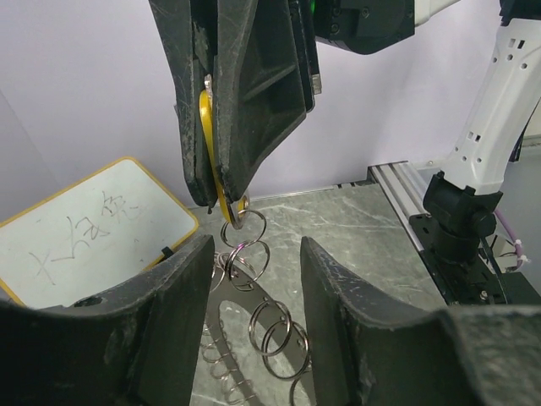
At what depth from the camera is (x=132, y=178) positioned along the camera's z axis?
25.29 inches

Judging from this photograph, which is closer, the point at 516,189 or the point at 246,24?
the point at 246,24

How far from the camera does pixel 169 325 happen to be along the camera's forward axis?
3.41 inches

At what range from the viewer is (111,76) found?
2.028 feet

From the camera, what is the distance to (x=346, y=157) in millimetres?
749

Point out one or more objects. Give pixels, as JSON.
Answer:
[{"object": "small split ring", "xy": [243, 227]}, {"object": "keyring", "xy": [275, 326]}]

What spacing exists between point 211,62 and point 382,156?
694 mm

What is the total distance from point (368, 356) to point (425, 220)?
1.965 feet

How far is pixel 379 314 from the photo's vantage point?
6.9cm

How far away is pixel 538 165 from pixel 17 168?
1072 mm

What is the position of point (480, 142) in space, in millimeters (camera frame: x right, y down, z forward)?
(254, -76, 395)

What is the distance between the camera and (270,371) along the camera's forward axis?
41.9 cm

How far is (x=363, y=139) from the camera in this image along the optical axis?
726mm

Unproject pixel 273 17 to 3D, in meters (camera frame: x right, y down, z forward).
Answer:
(0.002, -0.080, 0.139)

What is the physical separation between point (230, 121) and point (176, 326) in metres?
0.063

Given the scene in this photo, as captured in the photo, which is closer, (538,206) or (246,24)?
(246,24)

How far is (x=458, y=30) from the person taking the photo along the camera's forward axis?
60.2 centimetres

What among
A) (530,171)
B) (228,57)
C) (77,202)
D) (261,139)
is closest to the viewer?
(228,57)
